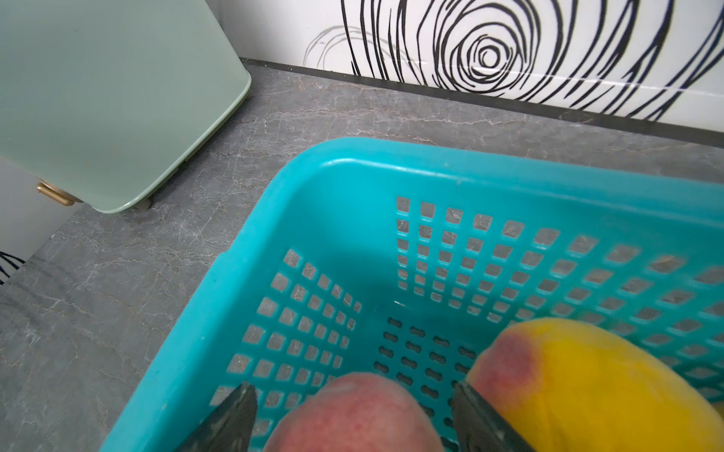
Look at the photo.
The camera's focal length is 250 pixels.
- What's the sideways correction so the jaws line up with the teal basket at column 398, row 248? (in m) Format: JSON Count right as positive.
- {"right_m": 0.022}
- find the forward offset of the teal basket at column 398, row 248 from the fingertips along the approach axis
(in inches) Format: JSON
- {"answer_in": 2.0}
